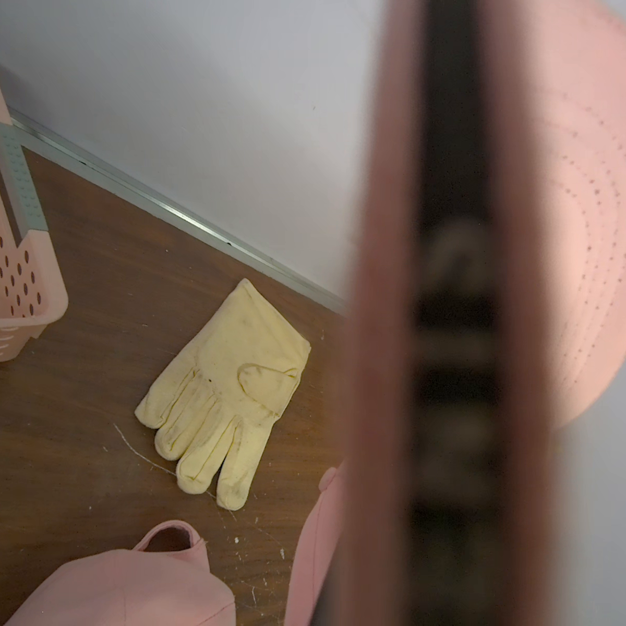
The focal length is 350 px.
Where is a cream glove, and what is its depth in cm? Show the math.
Location: (216, 398)
Edge pixels: (179, 354), (270, 431)
Span in pixels = √((270 - 179)² + (431 - 354)²) = 119 px
Real span ≈ 12.8 cm
Depth = focal length · real span / span in pixels = 350 · 12.8 / 119 = 37.6 cm
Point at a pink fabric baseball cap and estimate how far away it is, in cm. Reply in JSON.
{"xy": [119, 588], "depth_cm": 21.0}
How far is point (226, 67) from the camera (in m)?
0.329
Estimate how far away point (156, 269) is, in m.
0.391
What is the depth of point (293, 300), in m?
0.554
